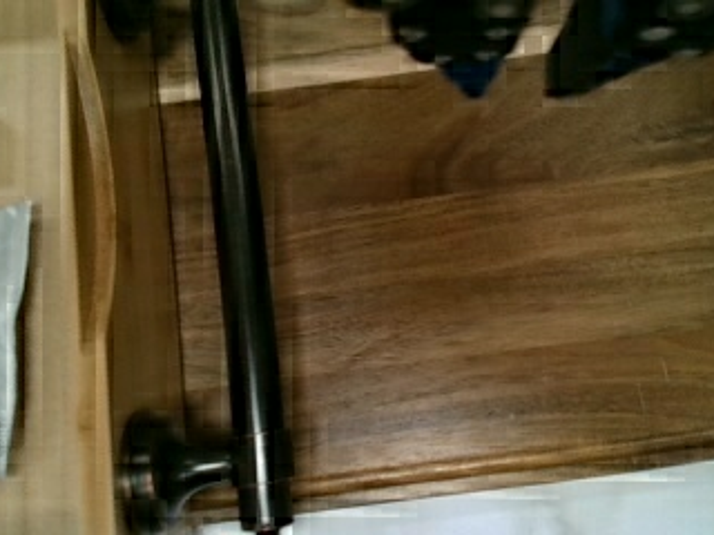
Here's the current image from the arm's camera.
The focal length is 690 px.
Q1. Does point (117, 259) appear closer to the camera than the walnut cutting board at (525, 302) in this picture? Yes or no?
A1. yes

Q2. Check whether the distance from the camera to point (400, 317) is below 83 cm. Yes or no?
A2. yes

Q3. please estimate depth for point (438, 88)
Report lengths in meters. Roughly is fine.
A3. Around 0.38 m.

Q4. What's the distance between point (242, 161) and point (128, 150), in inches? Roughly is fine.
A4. Just about 2 in.

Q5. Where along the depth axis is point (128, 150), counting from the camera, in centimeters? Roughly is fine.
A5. Looks like 32 cm.

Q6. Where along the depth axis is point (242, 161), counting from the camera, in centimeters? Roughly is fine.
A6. 30 cm or so.

